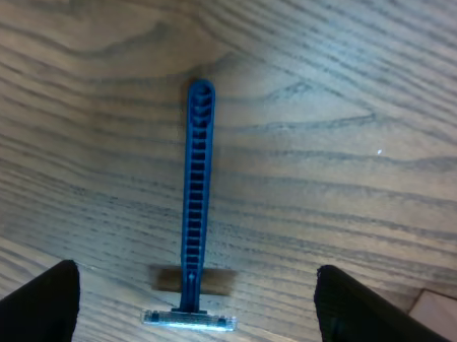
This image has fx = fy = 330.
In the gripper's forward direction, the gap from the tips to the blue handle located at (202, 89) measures 6.3 cm.
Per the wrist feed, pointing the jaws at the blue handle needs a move up.
